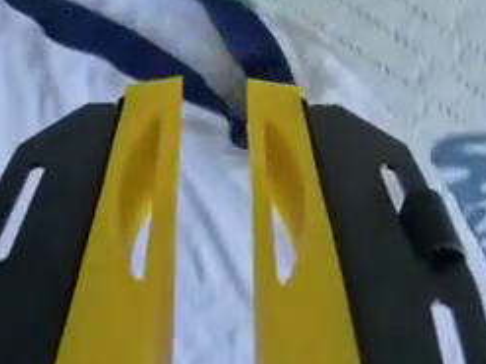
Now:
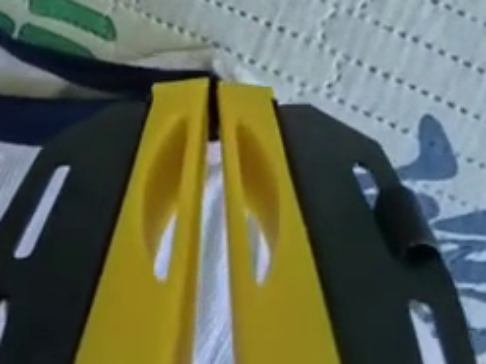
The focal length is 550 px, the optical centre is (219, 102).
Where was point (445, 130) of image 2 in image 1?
out of view
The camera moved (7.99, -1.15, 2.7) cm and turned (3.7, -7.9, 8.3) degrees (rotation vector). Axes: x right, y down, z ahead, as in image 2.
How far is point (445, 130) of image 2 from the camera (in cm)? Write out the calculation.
Same point in image 1: out of view, so can't triangulate
Depth ≈ 15.0 cm
